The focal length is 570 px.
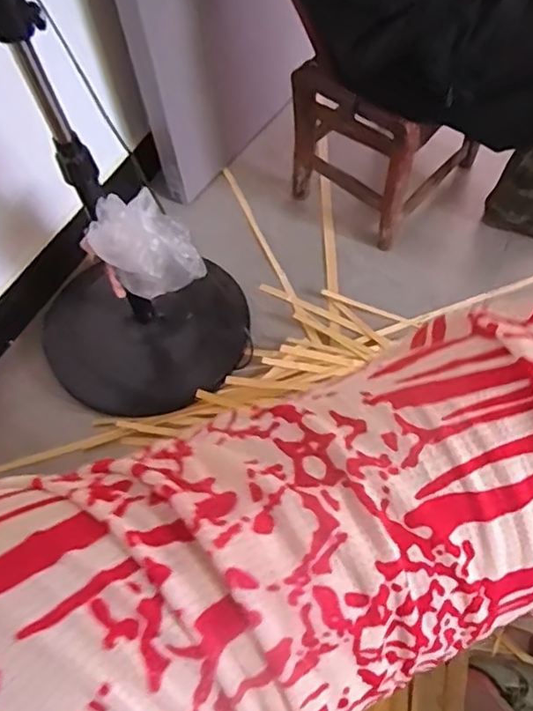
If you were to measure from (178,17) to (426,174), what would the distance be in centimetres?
56.2

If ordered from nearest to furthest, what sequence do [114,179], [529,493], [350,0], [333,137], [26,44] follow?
[529,493], [26,44], [350,0], [114,179], [333,137]

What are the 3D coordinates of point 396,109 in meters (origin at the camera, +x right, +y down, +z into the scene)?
(0.227, -0.411, 0.974)

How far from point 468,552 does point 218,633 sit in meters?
0.061

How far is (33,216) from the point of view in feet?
3.695

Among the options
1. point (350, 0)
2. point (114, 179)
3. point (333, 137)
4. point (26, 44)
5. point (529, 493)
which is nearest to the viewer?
point (529, 493)

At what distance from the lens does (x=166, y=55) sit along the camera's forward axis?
1.130 metres

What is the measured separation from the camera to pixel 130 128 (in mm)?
1262

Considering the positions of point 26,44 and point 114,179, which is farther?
point 114,179

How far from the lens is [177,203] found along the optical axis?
1.325 meters

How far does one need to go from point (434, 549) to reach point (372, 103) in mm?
1002

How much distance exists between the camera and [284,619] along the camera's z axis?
119 mm

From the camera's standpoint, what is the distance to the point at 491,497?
0.131 m

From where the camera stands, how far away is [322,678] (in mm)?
129

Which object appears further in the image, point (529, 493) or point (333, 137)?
point (333, 137)

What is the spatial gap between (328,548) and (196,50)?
124.9 centimetres

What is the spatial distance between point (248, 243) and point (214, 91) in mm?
324

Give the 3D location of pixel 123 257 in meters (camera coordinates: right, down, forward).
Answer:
(-0.197, -0.137, 0.881)

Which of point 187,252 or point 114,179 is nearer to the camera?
point 187,252

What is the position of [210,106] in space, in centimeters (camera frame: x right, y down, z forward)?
(-10.4, -52.7, 129.6)

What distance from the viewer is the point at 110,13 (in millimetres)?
1077

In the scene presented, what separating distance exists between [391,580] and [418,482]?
23mm

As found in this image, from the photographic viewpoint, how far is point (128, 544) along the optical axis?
4.87 inches
